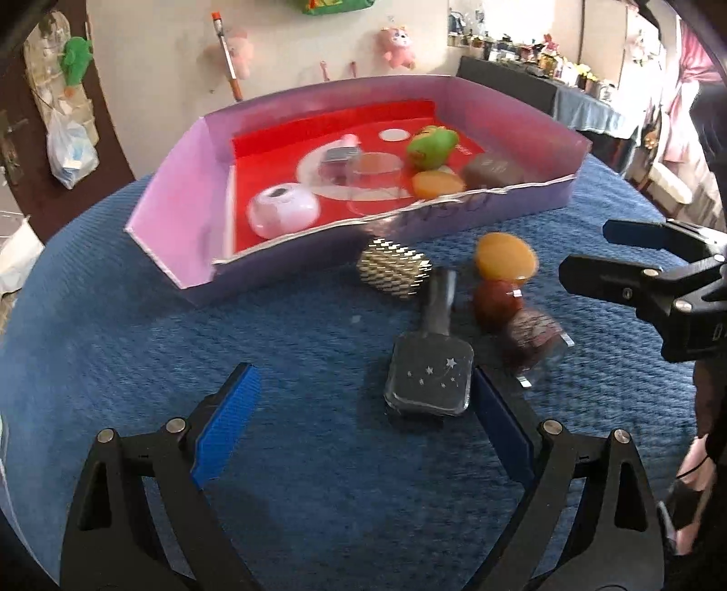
(1) Is there more horizontal room between the red ball at (495, 300) and the right edge of the photo than between it and the left edge?
1. no
2. yes
Solution: 1
(2) Starting at the middle of the photo, does the path to the purple box at (182, 236) head away from or towards the right border?
1. away from
2. towards
Solution: 1
(3) Would the red ball at (495, 300) be cut away before the middle if you cropped the photo bit by bit from its right side?
1. no
2. yes
Solution: 2
(4) In a horizontally mirrored copy of this shot, the studded silver cylinder at (392, 267) sits on which side of the orange disc at (505, 257), right or left?
1. left
2. right
Solution: 2
(5) For an observer way out past the orange disc at (505, 257) and the green toy at (431, 145), facing the camera, which would be the foreground object, the green toy at (431, 145) or the orange disc at (505, 257)?
1. the green toy
2. the orange disc
Solution: 1
